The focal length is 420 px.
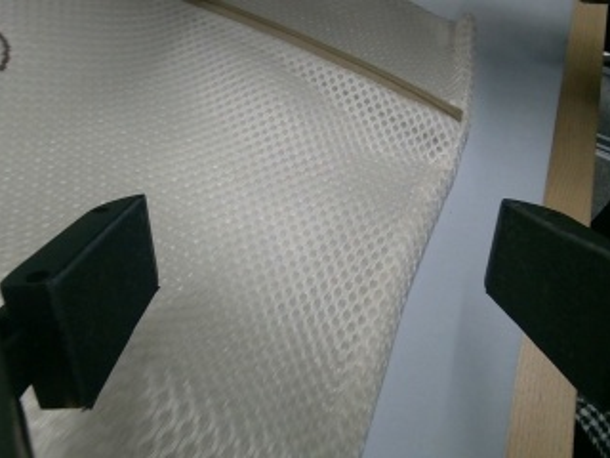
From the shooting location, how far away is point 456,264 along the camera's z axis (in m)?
0.160

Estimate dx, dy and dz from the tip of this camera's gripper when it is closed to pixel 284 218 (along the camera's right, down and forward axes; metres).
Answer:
(-0.014, -0.006, 0.039)

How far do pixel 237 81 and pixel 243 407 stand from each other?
0.133m

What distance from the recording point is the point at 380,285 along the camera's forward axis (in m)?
0.141

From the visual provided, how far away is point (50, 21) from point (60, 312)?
0.160 metres

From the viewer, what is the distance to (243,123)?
0.558 ft

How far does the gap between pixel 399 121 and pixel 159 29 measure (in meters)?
0.116

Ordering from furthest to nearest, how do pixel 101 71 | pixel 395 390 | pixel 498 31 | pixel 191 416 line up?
1. pixel 498 31
2. pixel 101 71
3. pixel 395 390
4. pixel 191 416

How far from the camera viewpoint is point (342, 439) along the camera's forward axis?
11.0 cm

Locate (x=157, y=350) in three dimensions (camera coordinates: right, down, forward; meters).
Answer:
(-0.039, 0.032, 0.108)

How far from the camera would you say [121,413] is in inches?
3.83

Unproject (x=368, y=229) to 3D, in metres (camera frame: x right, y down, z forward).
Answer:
(0.023, 0.000, 0.153)

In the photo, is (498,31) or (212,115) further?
(498,31)

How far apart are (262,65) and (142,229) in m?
0.120

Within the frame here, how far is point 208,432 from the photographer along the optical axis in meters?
0.098

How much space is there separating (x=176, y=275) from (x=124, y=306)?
4.2cm

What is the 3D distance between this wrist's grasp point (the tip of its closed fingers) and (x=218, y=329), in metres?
0.043

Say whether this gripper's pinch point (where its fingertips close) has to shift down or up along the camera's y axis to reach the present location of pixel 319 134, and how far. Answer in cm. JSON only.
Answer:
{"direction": "up", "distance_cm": 4.1}

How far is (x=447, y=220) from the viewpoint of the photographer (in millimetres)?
170

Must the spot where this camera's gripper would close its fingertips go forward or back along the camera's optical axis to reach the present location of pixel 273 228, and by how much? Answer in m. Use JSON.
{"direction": "forward", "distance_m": 0.035}

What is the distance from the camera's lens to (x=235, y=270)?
0.441 feet

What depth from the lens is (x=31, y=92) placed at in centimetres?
14.8

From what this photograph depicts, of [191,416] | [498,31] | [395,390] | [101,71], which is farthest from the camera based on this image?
[498,31]

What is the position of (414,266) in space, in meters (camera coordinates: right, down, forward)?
(0.039, 0.013, 0.150)

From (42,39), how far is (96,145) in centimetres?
5.6

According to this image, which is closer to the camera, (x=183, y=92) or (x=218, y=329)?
(x=218, y=329)

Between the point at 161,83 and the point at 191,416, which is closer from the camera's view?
the point at 191,416
